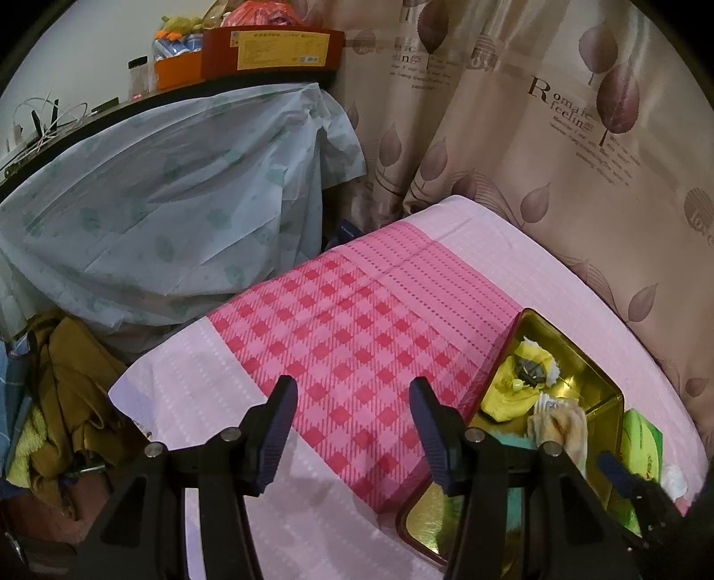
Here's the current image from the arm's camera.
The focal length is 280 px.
(1) The surface at (386,228) from the surface at (236,351), distance, in cm? Tell me briefly.
Solution: Just about 25.5 cm.
(2) Depth reading at the surface at (201,351), in cm? Tell me briefly.
Solution: It's 21.0 cm away.
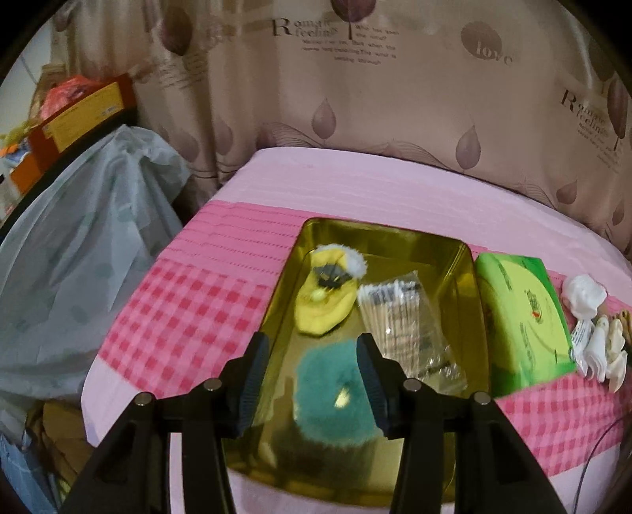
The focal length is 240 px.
(3) The surface at (345,235) from the surface at (497,308), distance, in cm? Tell me briefly.
Solution: Just about 16.7 cm.
(4) Depth reading at the surface at (497,308), in cm? Tell me briefly.
Solution: It's 15.6 cm away.
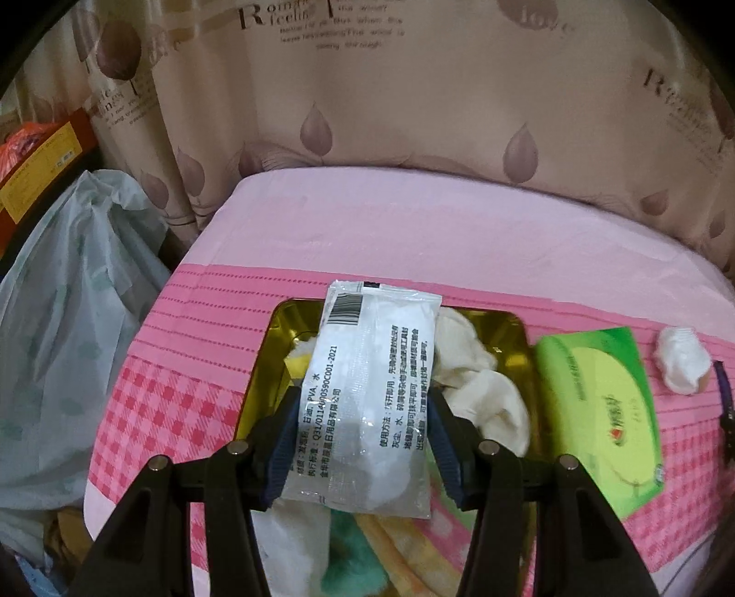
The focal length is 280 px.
(5) The surface at (240,374) from the surface at (153,260), distance, in cm? Tell me briefly.
Solution: Just about 62.6 cm.
(6) Depth reading at the surface at (240,374), in cm? Tell me briefly.
Solution: It's 21.9 cm away.
